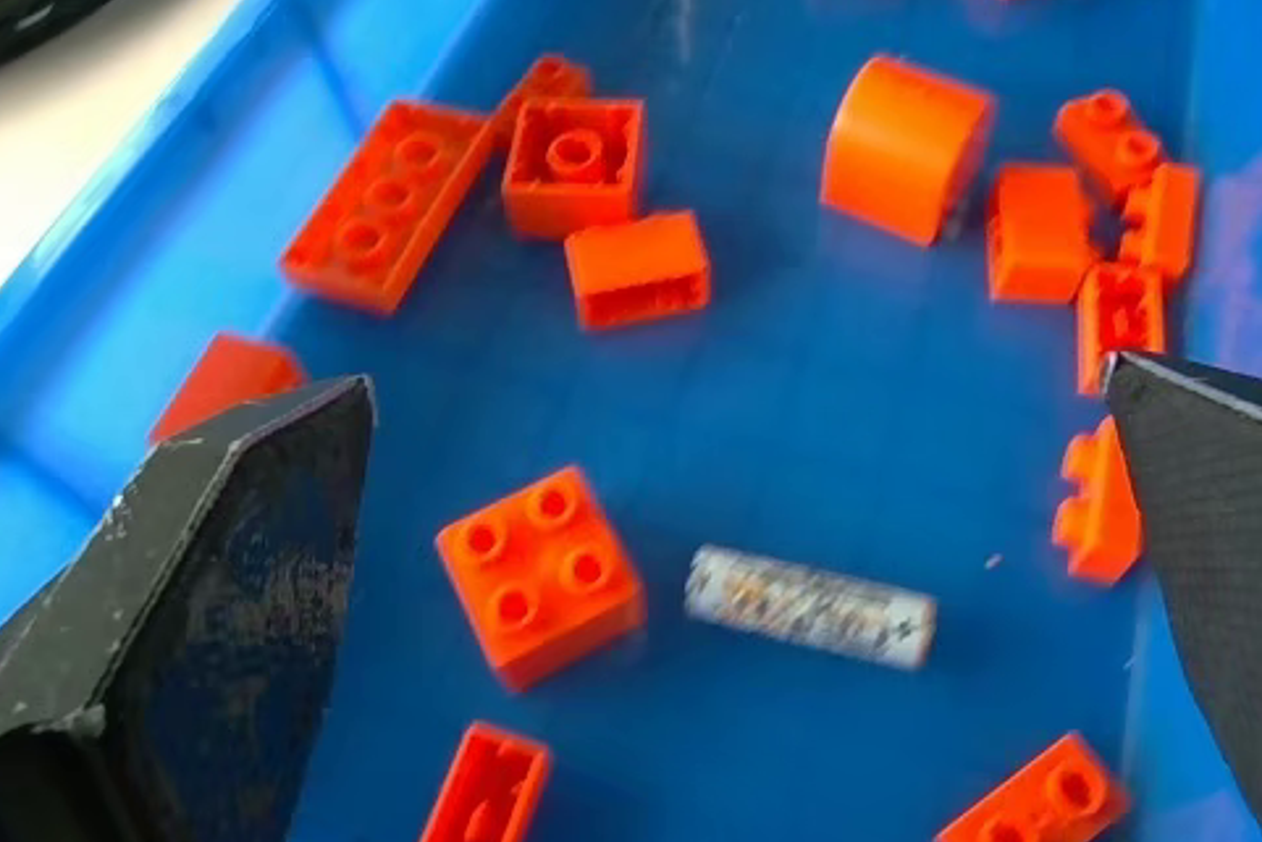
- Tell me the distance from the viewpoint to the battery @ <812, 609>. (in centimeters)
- Around 19.2 centimeters.
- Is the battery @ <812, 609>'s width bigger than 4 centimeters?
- no
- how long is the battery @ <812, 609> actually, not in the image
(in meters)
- Probably 0.045 meters.
